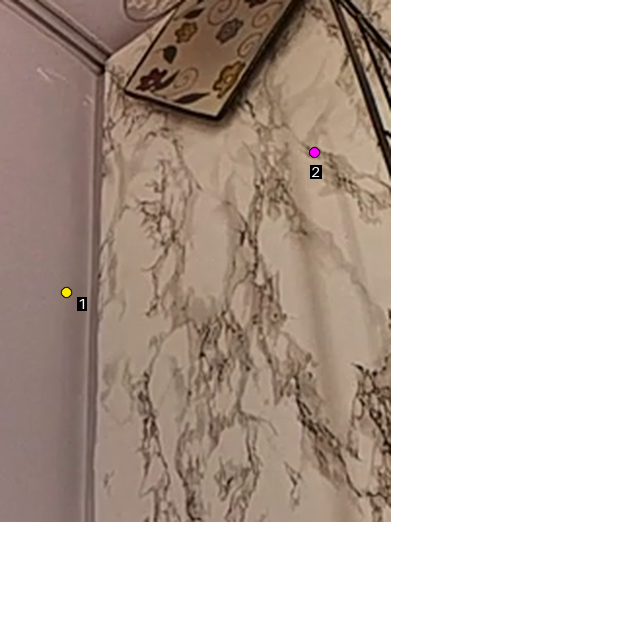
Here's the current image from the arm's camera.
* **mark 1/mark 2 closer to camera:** Mark 2
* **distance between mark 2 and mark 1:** 12 inches
